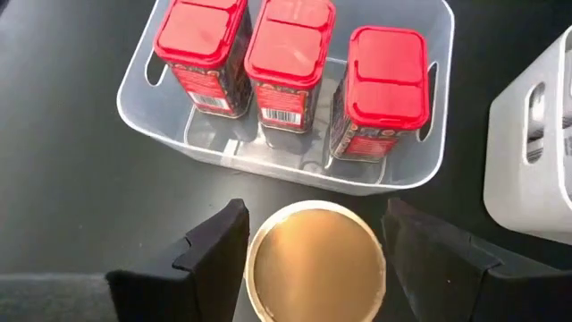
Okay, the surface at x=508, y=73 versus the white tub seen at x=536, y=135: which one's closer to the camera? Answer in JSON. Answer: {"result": "white tub seen at x=536, y=135"}
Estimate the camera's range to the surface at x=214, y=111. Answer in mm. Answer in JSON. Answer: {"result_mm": 246}
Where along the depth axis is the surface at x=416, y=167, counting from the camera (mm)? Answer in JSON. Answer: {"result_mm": 183}
